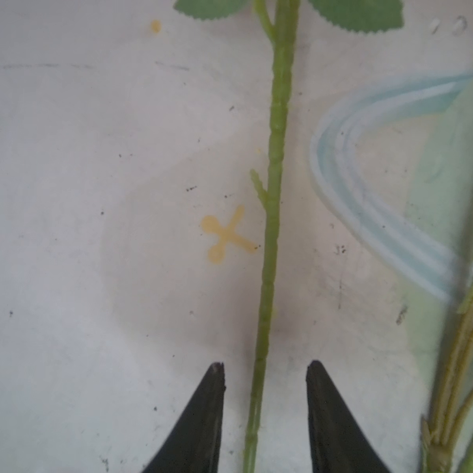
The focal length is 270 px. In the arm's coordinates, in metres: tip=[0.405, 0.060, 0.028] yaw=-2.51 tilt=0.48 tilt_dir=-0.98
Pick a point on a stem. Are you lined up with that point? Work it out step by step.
Stem: at (285, 30)
Going straight down, the gripper lands at: (263, 359)
Offset right in the picture ≈ 0.010 m
Offset up in the picture ≈ 0.125 m
Picture right, in the arm's axes = (cos(yaw), sin(yaw)) = (cos(-2.51), sin(-2.51)) = (-0.807, -0.590)
Picture up, in the arm's axes = (-sin(yaw), cos(yaw)) = (0.590, -0.807)
Move = offset right · picture right + offset up · picture up = 0.010 · (-0.807, -0.590) + 0.125 · (0.590, -0.807) = (0.066, -0.107) m
New position = tip + move = (0.405, 0.060) + (0.066, -0.107) = (0.471, -0.047) m
Length of the move = √(0.066² + (-0.107)²) = 0.126 m
Lined up (within 0.02 m)? 0.126 ≥ 0.02, so no
